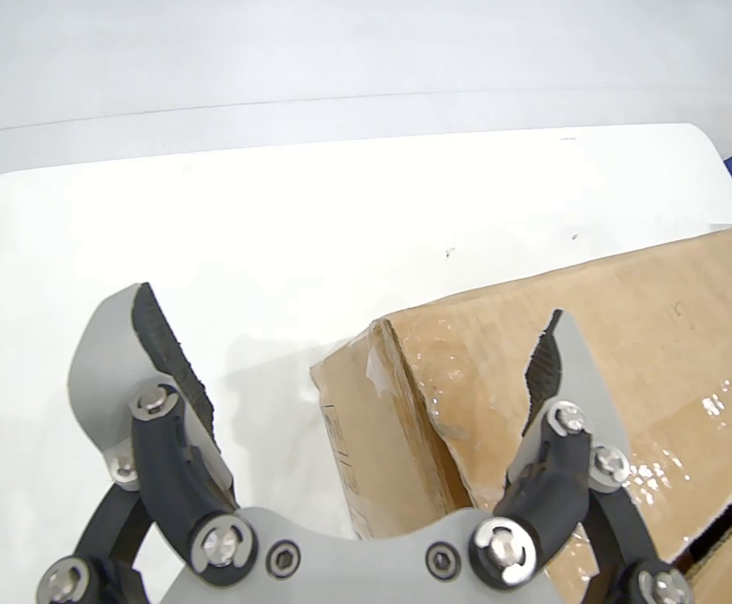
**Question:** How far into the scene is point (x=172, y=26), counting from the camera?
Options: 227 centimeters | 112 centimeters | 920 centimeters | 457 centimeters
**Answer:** 112 centimeters

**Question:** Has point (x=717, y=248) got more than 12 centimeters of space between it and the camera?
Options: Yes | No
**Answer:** Yes

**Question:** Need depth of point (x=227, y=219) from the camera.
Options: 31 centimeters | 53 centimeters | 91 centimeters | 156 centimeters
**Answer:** 31 centimeters

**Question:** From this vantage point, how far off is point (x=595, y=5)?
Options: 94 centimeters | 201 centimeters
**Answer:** 201 centimeters

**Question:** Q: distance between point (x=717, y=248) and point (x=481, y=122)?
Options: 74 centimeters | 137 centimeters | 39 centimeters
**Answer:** 137 centimeters

